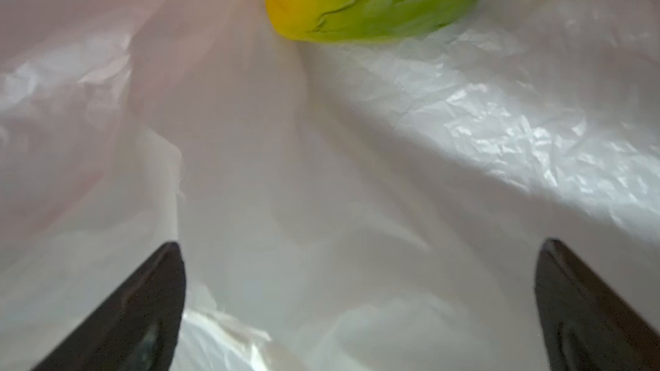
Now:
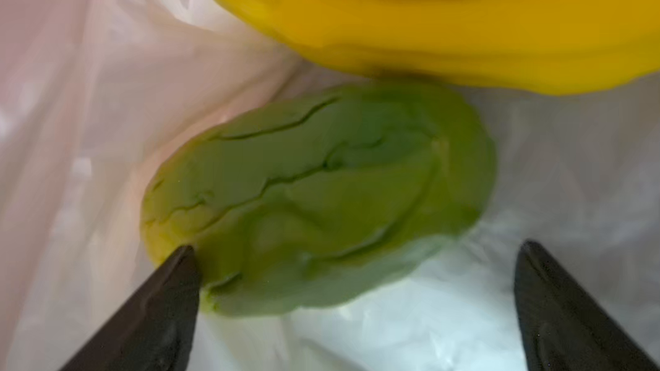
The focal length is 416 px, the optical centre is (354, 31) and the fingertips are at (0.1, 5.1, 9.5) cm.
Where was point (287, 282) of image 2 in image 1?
[379, 6]
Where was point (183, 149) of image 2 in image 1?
out of view
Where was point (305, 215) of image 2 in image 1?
out of view
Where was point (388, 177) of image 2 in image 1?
out of view
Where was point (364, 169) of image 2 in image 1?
out of view
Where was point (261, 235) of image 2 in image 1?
out of view
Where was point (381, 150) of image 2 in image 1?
out of view
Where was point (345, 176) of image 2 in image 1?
out of view
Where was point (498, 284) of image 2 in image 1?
[452, 65]
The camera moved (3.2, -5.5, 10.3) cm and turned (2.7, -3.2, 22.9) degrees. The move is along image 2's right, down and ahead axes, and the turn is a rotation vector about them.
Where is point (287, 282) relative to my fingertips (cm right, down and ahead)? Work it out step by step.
Match in image 1: (379, 6)
Lens distortion: small
Corrected for the turn = (379, 6) rotated by (-2.7, 3.2, -22.9) degrees = (394, 13)
Parallax in y = 13 − 282 = -269 px
Pixels from centre = 13 − 31 = -18 px
Depth = (focal length × move down − pixels from centre × move ahead) ÷ parallax = (416 × (-5.5) − (-18) × 10.3) ÷ (-269) = (-2288 − (-185.4)) ÷ (-269) = -2102.6 ÷ (-269) = 7.8 cm
Right of the camera ≈ -1.3 cm
Down from the camera ≈ 4.4 cm
From the fingertips = (right, down, depth) − fingertips = (-1.3, 4.4, 7.8) − (0.1, 5.1, 9.5) = (-1.4, -0.7, -1.7) cm
Between the fingers? maybe
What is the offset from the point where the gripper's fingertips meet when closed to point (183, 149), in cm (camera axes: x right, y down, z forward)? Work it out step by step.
Match in image 1: out of view, so can't triangulate
Estimated depth ≈ 11.1 cm
Right of the camera ≈ -4.6 cm
Down from the camera ≈ 2.9 cm
From the fingertips = (right, down, depth) − fingertips = (-4.6, 2.9, 11.1) − (0.1, 5.1, 9.5) = (-4.7, -2.2, 1.6) cm
Between the fingers? no
